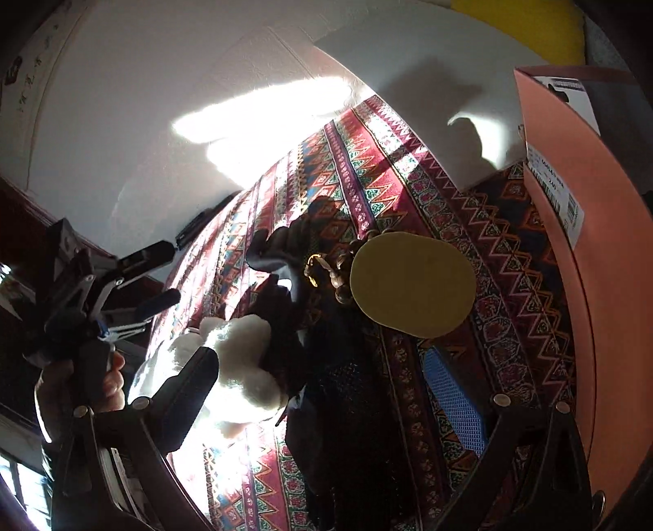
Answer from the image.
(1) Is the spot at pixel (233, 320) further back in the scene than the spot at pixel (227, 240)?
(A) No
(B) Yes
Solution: (A)
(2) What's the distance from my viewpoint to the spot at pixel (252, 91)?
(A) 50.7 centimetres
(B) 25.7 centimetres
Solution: (A)
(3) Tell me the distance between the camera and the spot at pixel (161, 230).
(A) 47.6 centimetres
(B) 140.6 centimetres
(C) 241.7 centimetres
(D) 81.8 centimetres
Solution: (D)
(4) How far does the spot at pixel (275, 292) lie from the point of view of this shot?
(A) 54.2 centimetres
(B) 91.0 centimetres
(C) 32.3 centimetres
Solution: (C)
